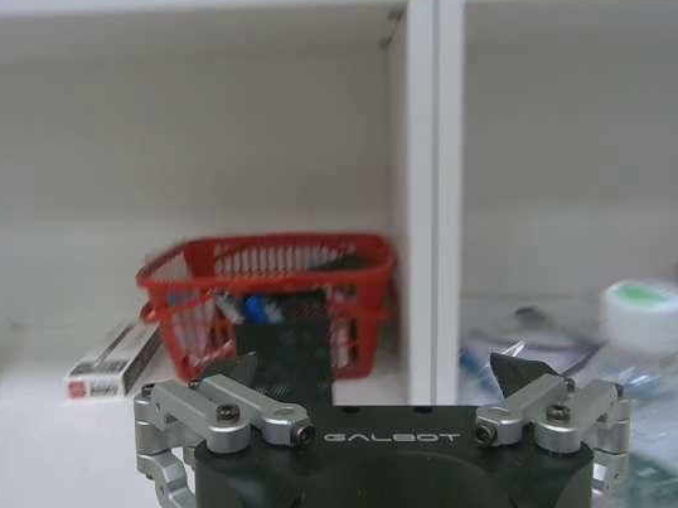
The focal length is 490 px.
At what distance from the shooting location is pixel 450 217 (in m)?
0.366

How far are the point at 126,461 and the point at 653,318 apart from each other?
37.3 centimetres

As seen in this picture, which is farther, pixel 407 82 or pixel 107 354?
pixel 107 354

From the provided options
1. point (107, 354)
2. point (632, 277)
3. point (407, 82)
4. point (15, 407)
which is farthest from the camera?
point (632, 277)

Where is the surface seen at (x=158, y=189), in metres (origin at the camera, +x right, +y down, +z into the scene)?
(-0.220, -0.078, 0.604)

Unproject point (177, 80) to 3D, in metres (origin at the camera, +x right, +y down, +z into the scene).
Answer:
(-0.187, -0.201, 0.570)

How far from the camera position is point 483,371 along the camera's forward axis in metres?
0.429

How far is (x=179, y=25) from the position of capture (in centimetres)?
38.8

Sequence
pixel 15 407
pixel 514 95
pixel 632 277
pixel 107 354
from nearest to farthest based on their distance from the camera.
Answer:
pixel 15 407
pixel 107 354
pixel 514 95
pixel 632 277

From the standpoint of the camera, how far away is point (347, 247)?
0.606 m

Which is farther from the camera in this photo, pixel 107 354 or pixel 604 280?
pixel 604 280

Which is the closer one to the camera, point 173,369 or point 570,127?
point 173,369

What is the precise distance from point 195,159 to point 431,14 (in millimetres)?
356

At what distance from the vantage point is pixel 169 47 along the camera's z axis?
1.599 ft

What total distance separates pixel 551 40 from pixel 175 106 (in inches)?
16.74

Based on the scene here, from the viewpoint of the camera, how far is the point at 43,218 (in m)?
0.619

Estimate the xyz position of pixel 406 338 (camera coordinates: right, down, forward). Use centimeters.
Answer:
(5.9, 7.4, 43.1)

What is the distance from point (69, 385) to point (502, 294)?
0.499 m

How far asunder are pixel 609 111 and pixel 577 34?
0.124m

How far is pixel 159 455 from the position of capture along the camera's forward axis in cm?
16.2

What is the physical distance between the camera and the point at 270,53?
0.546m

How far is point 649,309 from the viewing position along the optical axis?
19.0 cm

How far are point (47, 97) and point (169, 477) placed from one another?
57.0cm
